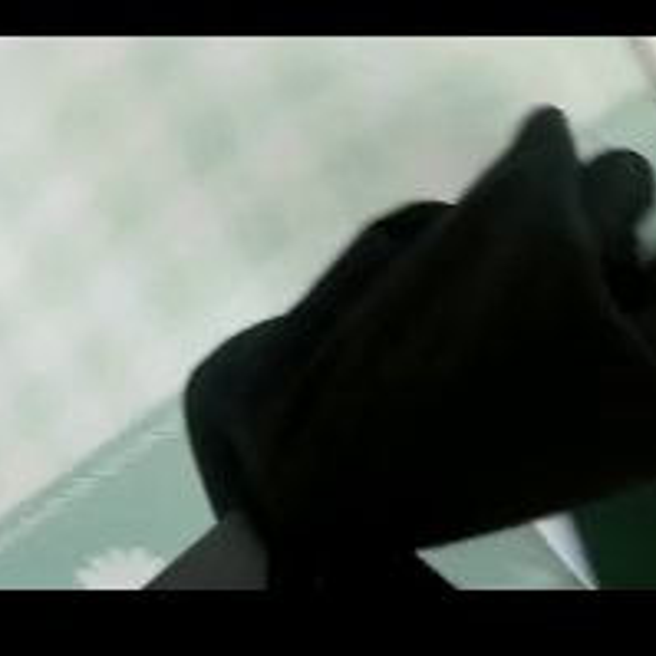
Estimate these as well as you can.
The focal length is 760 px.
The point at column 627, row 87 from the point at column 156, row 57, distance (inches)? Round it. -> 13 inches
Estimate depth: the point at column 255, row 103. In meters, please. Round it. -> 0.54 meters
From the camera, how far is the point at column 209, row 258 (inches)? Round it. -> 22 inches
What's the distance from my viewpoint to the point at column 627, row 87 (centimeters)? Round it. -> 47 centimeters
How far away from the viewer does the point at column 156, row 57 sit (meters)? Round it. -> 0.55 meters
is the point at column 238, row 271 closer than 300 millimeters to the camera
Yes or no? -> no
